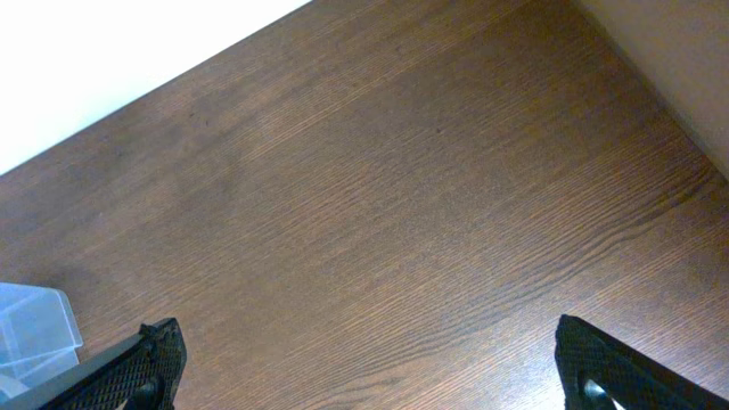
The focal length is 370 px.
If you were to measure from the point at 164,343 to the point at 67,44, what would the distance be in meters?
0.39

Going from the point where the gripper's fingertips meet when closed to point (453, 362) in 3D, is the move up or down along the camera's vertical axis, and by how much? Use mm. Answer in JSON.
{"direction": "down", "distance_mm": 115}

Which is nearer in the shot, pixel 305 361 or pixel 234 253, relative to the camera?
pixel 305 361

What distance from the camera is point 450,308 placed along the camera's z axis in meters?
0.36

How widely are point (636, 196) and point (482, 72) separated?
7.92 inches

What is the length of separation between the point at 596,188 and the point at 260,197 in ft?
1.14

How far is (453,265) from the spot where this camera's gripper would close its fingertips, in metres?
0.29

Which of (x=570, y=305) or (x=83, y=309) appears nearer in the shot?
(x=570, y=305)

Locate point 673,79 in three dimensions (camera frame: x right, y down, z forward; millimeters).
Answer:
(312, -124, 366)

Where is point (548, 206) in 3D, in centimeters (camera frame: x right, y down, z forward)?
(18.8, 0.3, 36.9)

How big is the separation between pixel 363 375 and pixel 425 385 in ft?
0.19

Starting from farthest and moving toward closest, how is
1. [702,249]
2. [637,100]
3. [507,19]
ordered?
1. [507,19]
2. [637,100]
3. [702,249]

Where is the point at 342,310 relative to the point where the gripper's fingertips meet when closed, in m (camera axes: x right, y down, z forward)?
(-0.019, 0.072, 0.273)

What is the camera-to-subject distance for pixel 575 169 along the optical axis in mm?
375

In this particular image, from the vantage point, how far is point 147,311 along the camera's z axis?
0.39 meters

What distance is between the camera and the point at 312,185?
1.315 ft

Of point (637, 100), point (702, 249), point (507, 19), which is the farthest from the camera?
point (507, 19)

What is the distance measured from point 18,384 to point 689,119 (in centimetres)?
71.0

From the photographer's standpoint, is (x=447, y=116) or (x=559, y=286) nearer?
(x=559, y=286)

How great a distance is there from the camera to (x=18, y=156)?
436mm

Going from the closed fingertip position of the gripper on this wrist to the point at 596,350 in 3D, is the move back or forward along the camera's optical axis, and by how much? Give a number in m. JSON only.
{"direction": "back", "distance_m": 0.019}

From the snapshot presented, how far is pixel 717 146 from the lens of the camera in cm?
35.7

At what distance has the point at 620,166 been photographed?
37.1 centimetres

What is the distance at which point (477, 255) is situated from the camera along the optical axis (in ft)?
1.20

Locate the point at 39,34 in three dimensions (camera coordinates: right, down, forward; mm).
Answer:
(-288, -151, 328)

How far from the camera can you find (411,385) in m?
0.35

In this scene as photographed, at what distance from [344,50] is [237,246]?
0.839ft
